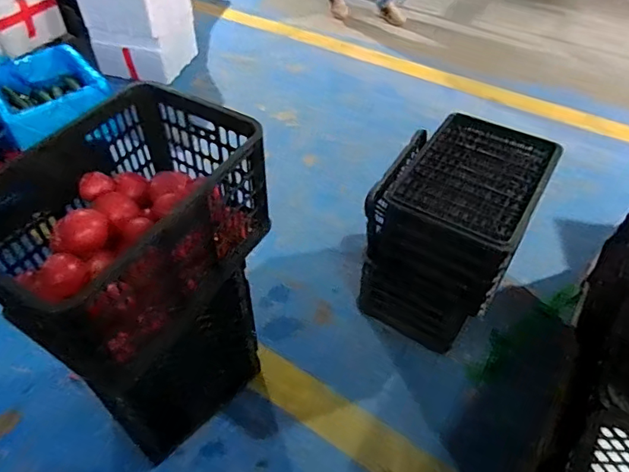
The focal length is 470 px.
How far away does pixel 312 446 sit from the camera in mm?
1269

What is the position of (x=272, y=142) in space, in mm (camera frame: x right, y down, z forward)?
(-216, -483, 2433)

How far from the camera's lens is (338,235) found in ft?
5.745

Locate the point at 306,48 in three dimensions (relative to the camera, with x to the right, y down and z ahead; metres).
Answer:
(-0.043, -0.975, 2.467)

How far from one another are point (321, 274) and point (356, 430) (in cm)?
55.6

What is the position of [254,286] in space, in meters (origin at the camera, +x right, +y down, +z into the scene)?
(-0.209, 0.174, 1.631)

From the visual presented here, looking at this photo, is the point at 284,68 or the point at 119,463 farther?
the point at 284,68

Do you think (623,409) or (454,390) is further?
(454,390)

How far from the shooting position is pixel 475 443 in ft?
4.509

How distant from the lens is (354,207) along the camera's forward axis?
183.5 centimetres

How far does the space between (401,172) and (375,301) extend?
433 mm

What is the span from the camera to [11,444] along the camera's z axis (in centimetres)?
132.3

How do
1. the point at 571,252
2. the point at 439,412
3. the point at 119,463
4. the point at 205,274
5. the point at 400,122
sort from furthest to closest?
the point at 400,122, the point at 571,252, the point at 439,412, the point at 119,463, the point at 205,274

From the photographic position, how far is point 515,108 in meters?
2.248

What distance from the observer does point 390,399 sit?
1.399 meters

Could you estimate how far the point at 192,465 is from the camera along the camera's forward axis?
126.7 cm

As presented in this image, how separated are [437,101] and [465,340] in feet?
4.280

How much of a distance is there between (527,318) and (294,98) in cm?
156.3

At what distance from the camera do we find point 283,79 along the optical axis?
247.1 cm

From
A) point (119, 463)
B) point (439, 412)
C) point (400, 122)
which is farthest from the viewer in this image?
point (400, 122)

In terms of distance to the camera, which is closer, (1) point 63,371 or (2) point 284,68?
(1) point 63,371

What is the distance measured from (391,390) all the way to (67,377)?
1012 millimetres

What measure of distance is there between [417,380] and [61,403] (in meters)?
1.084
